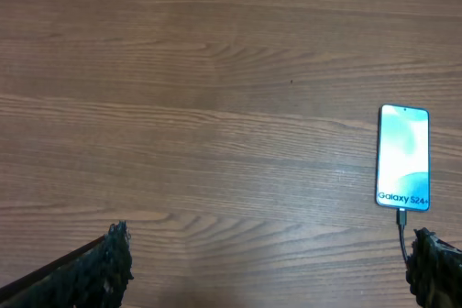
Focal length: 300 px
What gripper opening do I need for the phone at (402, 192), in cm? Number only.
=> 7.6
